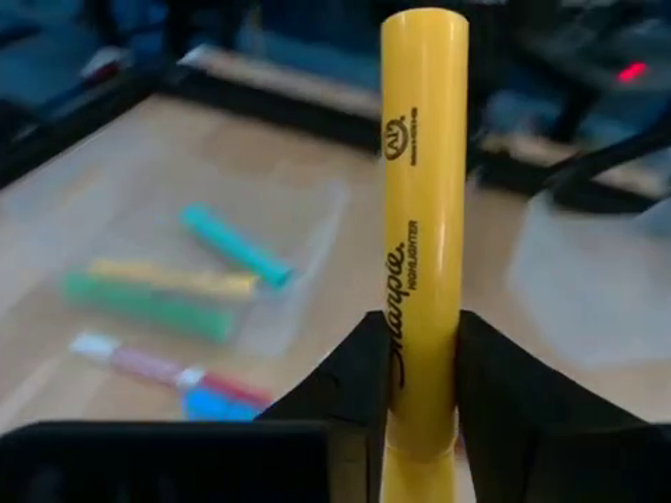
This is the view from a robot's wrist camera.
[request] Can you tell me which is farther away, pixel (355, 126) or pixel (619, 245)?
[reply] pixel (355, 126)
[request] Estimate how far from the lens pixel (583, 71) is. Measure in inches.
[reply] about 30.5 inches
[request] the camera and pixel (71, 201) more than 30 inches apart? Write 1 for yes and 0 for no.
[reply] 0
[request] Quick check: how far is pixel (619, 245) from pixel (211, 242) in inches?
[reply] about 16.2 inches
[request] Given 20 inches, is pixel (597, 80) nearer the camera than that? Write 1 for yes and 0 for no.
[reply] 0
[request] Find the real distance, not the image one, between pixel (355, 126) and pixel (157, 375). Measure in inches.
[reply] about 15.5 inches
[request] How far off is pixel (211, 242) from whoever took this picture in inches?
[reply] about 16.0 inches
